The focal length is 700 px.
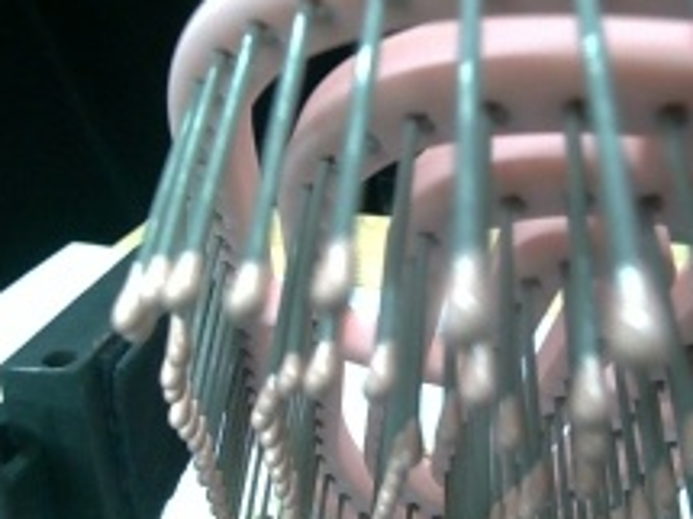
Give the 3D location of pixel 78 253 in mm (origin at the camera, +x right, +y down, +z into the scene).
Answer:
(-184, -5, 523)

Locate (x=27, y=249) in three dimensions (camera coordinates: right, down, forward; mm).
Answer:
(-534, -17, 1281)

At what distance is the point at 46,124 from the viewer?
50.60 inches

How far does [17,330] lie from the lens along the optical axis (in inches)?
17.96

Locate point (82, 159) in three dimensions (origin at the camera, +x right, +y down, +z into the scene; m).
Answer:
(-0.473, -0.183, 1.354)

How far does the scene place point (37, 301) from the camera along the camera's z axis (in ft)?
1.58

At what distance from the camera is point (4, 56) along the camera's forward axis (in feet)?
3.97

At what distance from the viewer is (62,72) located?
1.30 meters

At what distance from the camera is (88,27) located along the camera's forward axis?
4.336ft

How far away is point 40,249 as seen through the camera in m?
1.30

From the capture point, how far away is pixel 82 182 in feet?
4.46

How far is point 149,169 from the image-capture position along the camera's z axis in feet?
4.88
